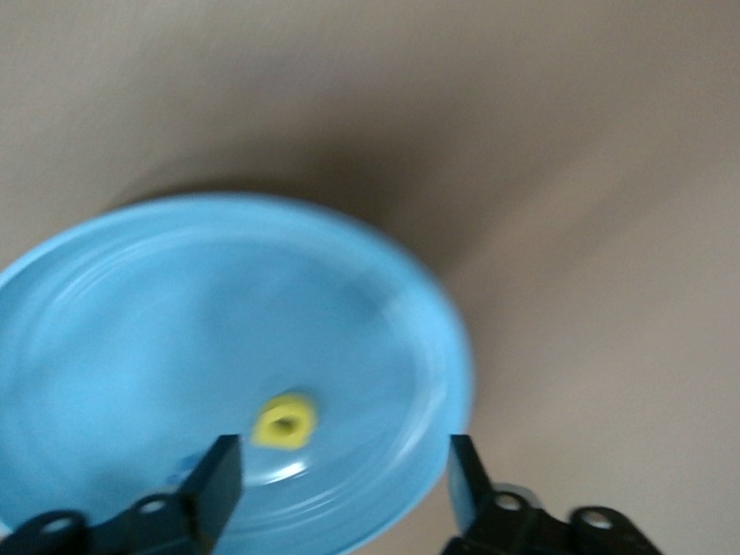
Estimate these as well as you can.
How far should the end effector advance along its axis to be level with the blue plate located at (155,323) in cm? 1.5
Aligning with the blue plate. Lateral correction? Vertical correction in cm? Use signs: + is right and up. (-7.6, 4.5)
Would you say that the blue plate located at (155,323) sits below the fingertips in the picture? no
